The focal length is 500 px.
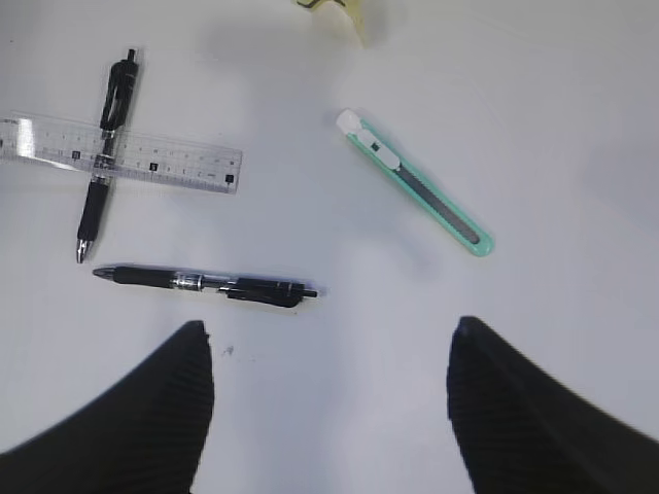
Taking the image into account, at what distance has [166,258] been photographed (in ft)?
1.104

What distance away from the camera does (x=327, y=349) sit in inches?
12.74

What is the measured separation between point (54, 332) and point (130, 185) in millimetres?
109

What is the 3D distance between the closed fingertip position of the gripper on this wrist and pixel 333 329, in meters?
0.207

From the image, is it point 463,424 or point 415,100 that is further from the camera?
point 415,100

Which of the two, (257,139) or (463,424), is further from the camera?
(257,139)

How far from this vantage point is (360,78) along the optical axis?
33.6 centimetres

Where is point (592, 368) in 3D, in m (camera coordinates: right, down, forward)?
(0.159, 0.086, 0.310)

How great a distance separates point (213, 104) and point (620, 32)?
0.879ft

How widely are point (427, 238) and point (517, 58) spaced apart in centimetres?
13.0

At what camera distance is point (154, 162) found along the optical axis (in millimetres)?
341

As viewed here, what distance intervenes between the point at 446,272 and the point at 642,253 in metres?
0.119

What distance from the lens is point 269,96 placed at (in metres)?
0.340

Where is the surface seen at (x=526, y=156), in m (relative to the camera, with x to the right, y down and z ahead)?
(0.124, -0.045, 0.324)

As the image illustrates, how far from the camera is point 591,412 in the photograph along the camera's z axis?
7.9cm

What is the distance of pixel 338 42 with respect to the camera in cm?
34.0

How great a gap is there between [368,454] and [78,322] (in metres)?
0.207

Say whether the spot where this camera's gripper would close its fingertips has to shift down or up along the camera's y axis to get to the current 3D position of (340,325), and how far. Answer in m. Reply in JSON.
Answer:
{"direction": "down", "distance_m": 0.038}

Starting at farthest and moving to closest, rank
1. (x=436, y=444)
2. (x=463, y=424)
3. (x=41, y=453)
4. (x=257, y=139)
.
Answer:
(x=257, y=139) → (x=436, y=444) → (x=463, y=424) → (x=41, y=453)

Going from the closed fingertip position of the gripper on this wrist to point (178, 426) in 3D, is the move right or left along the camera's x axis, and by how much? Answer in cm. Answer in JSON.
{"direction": "left", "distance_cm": 2.8}

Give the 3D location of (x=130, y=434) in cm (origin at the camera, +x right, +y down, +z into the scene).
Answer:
(-2.9, 3.0, 7.4)

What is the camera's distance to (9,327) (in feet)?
1.118

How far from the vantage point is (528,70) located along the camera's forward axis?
0.328 m

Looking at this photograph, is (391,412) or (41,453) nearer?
(41,453)

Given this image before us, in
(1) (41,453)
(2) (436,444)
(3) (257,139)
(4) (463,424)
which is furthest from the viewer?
(3) (257,139)

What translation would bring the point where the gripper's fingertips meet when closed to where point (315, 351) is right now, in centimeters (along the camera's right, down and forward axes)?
(-0.9, 5.4, 20.3)

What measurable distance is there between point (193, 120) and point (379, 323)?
183 millimetres
